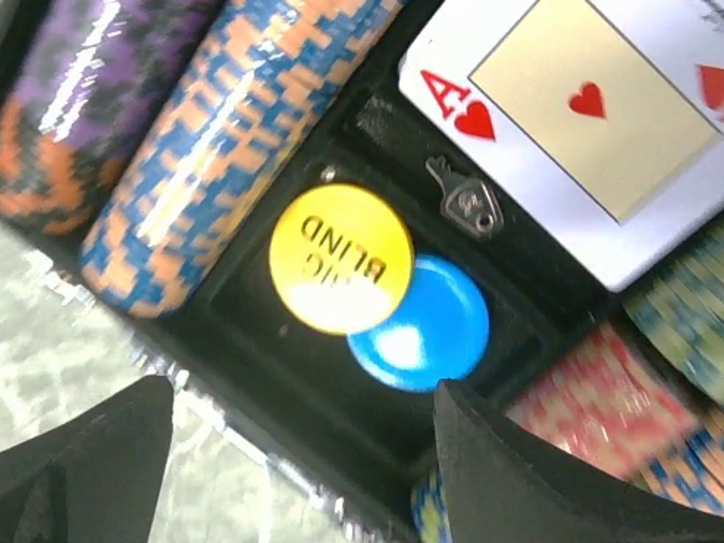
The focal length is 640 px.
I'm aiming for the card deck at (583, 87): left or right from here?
right
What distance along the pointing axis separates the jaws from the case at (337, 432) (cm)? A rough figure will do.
3cm
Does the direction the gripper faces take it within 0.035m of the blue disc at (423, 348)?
no
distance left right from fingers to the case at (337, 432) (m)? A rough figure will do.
0.01m to the right
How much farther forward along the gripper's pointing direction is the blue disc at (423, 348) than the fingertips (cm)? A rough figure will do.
5cm
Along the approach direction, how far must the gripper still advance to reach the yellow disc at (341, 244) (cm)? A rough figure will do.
7cm
